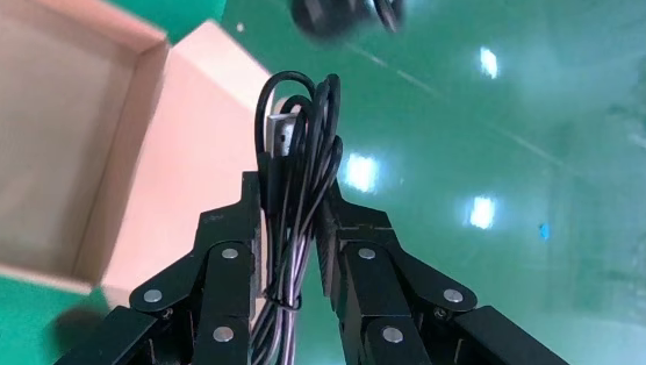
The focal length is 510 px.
Q1. Could you estimate how far the point at (167, 305) is from the camera?
[A] 9 centimeters
[B] 5 centimeters
A1. A

Q2. What's the spatial distance between the point at (167, 305) and the point at (288, 250)?
[A] 3 centimeters
[B] 5 centimeters
A2. B

Q3. Give me the depth of the point at (59, 97).
[A] 29 centimeters
[B] 61 centimeters
[C] 42 centimeters
[D] 87 centimeters
A3. C

Q4. Can you tell how far the point at (157, 21) is from the camera?
[A] 49 centimeters
[B] 12 centimeters
[C] 98 centimeters
[D] 25 centimeters
A4. A

Q5. In this image, which is closer: the point at (214, 319) or the point at (106, 87)?
[A] the point at (106, 87)
[B] the point at (214, 319)
A5. B

Q6. Of the point at (210, 288) and the point at (288, 250), which is a longer way from the camera?
[A] the point at (210, 288)
[B] the point at (288, 250)
A6. B

